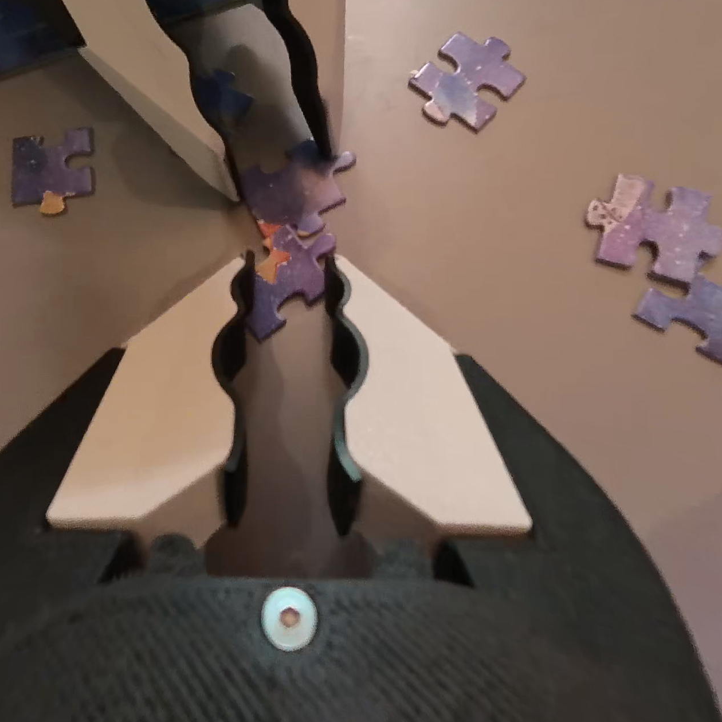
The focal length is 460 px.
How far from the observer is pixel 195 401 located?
0.262 ft

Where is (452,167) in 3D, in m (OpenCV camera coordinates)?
(0.030, -0.068, 0.159)

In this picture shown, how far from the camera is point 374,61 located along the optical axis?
160 mm

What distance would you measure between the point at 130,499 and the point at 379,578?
3.5 cm

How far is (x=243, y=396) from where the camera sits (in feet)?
0.489

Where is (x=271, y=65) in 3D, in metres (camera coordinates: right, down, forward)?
(-0.035, -0.112, 0.157)

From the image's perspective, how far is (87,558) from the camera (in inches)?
2.28

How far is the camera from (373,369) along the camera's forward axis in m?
0.092

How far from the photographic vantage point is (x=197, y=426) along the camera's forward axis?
76 millimetres

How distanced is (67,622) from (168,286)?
11.9 cm

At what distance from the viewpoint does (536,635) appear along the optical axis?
0.057 meters

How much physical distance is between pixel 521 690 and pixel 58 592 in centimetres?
5.2

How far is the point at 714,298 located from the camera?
6.25 inches

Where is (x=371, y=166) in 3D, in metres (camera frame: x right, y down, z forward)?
(0.002, -0.069, 0.157)

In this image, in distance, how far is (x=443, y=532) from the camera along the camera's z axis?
0.226 feet
